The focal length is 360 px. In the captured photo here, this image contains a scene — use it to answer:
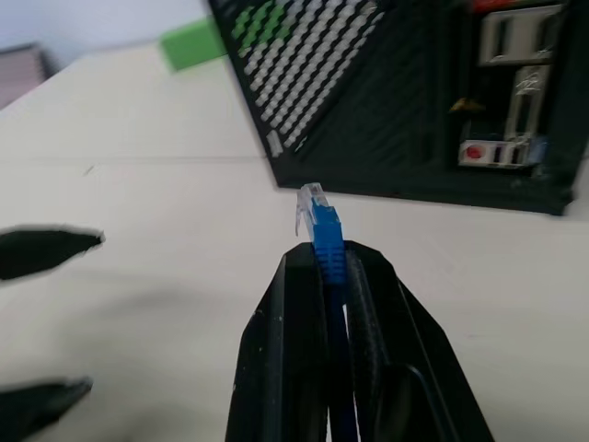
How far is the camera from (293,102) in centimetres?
22.1

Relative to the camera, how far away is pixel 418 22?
162mm

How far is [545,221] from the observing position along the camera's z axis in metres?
0.203

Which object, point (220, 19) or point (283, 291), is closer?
point (283, 291)

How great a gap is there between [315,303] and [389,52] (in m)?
0.153

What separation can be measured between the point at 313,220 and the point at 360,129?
0.470ft

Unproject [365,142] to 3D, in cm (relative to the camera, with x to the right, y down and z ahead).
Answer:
(4.6, -4.9, 22.2)

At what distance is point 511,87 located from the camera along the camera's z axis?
16.9 cm

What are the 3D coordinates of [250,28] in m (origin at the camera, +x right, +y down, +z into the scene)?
(-0.022, -0.105, 0.196)

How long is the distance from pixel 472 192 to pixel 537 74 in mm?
76

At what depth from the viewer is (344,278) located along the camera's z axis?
0.274 ft

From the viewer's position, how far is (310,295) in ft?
0.229

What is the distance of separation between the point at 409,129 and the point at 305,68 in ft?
0.221

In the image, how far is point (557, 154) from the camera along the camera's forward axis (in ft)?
0.598

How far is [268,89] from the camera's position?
0.221 meters

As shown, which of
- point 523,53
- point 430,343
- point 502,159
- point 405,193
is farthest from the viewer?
point 405,193

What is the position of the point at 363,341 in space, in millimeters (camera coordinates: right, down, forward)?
(13, 22, 67)

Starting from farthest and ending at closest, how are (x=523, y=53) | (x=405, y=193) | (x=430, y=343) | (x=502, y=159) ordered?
(x=405, y=193)
(x=502, y=159)
(x=523, y=53)
(x=430, y=343)

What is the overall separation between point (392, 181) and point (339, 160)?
37 millimetres

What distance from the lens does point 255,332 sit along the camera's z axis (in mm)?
66

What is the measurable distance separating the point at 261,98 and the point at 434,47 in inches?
4.13

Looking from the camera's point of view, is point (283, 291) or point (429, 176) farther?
point (429, 176)

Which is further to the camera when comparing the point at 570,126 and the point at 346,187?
the point at 346,187
